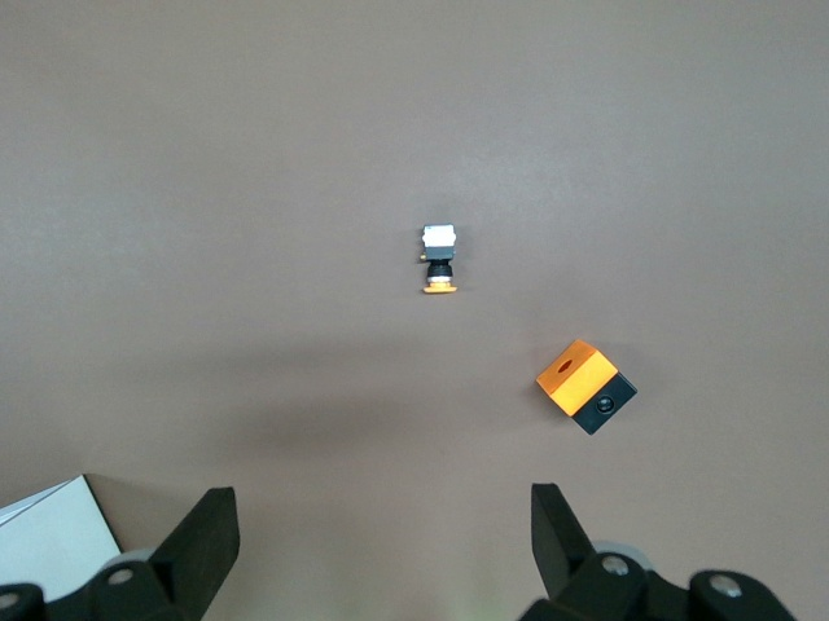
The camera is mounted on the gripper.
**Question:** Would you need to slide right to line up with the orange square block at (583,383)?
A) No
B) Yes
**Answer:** B) Yes

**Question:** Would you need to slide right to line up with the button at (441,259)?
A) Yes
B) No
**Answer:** A) Yes

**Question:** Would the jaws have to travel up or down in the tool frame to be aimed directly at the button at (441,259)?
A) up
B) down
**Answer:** A) up

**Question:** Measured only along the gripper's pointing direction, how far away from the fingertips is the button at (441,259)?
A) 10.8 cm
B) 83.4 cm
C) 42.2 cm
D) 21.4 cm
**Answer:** C) 42.2 cm

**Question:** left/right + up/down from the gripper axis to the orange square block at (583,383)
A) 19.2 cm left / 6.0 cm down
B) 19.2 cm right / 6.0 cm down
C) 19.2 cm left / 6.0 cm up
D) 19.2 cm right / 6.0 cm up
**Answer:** B) 19.2 cm right / 6.0 cm down

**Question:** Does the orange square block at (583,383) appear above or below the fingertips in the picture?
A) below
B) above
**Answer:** B) above

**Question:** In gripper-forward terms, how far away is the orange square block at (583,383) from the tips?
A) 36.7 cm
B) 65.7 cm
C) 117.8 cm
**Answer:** A) 36.7 cm

